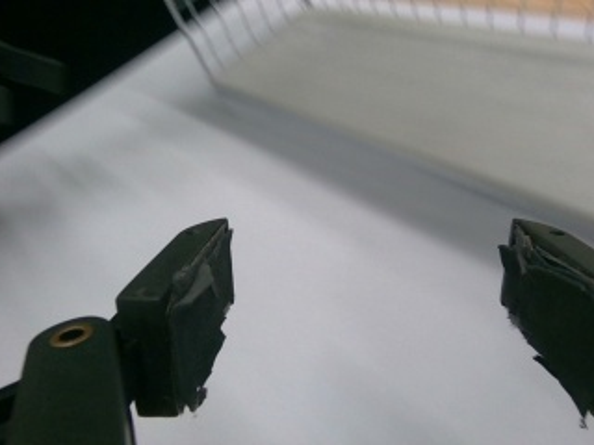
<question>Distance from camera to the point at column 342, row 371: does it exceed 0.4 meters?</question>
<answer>No</answer>
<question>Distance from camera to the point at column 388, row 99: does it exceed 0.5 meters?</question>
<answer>No</answer>
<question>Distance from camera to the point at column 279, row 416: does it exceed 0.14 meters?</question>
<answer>Yes</answer>
